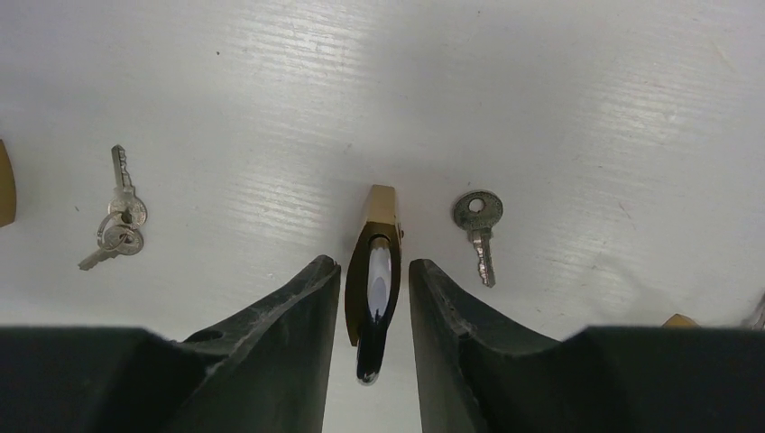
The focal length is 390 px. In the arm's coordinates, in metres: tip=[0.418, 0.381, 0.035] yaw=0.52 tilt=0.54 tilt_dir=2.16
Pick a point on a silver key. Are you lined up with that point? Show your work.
Silver key: at (476, 212)
Spot straight below the gripper: (372, 262)
Offset right in the image ≈ 0.041 m
Offset up in the image ≈ 0.016 m
Image right, in the arm's axes = (cos(yaw), sin(yaw)) = (cos(0.52), sin(0.52)) = (0.868, 0.497)
Image up, in the arm's axes = (-sin(yaw), cos(yaw)) = (-0.497, 0.868)
Move = offset right × image right + offset up × image up = 0.041 × (0.868, 0.497) + 0.016 × (-0.497, 0.868) = (0.028, 0.034) m
Goal = tip + move = (0.418, 0.381) + (0.028, 0.034) = (0.446, 0.415) m
Distance to move = √(0.028² + 0.034²) = 0.044 m
Lined up (within 0.02 m)? 0.044 ≥ 0.02, so no
